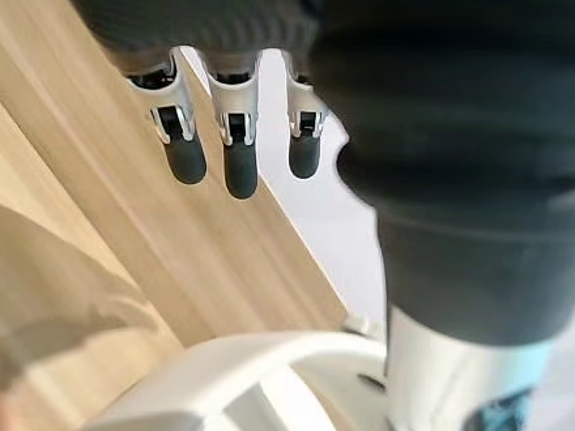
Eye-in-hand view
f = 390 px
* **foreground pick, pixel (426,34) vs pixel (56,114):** Pixel (426,34)
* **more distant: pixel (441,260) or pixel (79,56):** Pixel (79,56)
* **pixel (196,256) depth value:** 0.134 meters
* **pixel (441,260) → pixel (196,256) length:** 0.092 meters
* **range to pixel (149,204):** 0.129 meters
